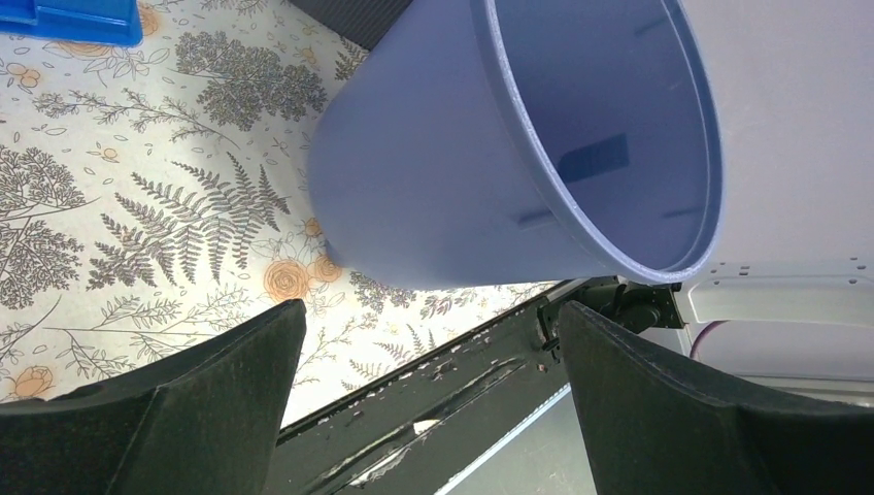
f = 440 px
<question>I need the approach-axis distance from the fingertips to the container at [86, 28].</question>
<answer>24.1 centimeters ahead.</answer>
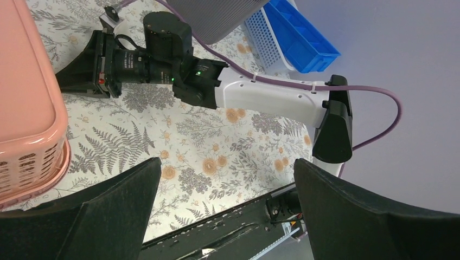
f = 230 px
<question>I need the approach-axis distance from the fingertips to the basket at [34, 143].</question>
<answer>5.4 centimeters ahead.</answer>
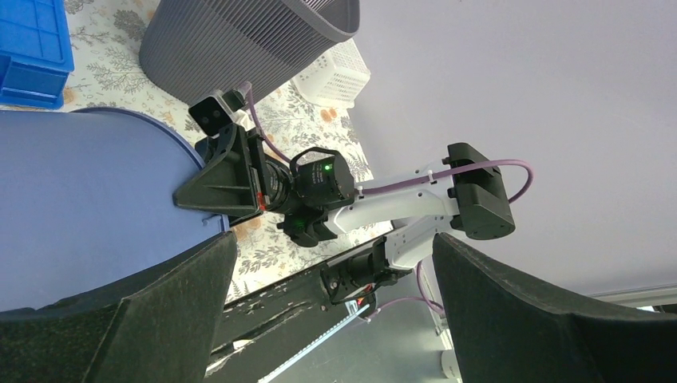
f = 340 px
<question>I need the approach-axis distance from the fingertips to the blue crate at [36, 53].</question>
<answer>28.5 centimeters ahead.</answer>
